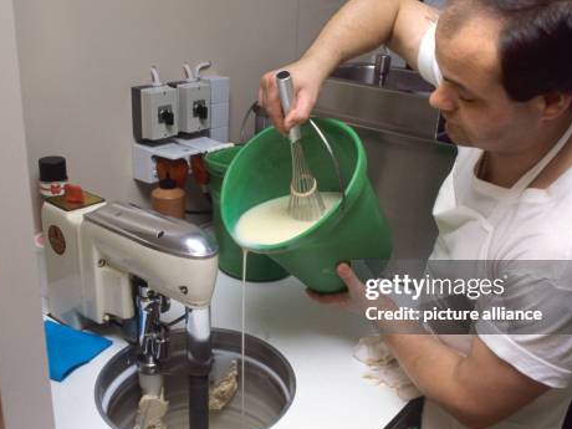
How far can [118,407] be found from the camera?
1.11 meters

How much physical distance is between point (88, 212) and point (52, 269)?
146 millimetres

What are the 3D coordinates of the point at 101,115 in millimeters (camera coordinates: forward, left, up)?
(1252, 370, 199)

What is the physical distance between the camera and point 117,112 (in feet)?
4.20

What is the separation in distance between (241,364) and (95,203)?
41 centimetres

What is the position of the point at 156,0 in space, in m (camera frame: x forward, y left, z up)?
(1.27, 0.26, 0.44)

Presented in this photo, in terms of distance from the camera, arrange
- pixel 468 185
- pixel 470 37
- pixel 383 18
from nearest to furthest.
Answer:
pixel 470 37 < pixel 468 185 < pixel 383 18

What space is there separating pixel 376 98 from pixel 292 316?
470 mm

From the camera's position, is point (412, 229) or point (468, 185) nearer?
point (468, 185)

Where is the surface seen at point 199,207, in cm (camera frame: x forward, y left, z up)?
(152, 21, 2)

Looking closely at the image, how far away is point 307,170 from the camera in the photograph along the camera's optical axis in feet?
3.54

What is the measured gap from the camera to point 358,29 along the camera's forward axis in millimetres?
1193

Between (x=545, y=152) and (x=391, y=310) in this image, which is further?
(x=391, y=310)

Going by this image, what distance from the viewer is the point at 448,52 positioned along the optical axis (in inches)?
31.0

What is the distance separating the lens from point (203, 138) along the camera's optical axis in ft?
4.64

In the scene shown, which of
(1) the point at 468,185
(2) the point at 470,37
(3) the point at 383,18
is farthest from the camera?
(3) the point at 383,18

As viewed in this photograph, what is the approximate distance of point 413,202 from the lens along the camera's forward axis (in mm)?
1289

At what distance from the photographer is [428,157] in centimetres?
124

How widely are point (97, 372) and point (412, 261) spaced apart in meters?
0.68

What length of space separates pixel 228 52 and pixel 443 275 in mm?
746

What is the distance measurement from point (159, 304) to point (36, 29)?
529mm

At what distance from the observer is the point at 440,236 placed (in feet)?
3.58
